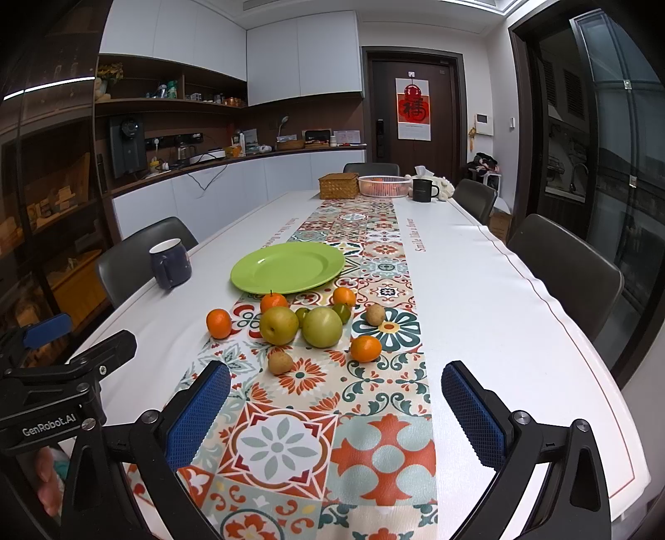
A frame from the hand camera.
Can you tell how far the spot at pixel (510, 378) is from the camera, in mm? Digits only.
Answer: 242
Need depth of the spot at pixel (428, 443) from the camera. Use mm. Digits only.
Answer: 194
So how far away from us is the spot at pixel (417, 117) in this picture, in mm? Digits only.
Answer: 2076
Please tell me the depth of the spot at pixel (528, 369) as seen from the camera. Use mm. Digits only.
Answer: 247
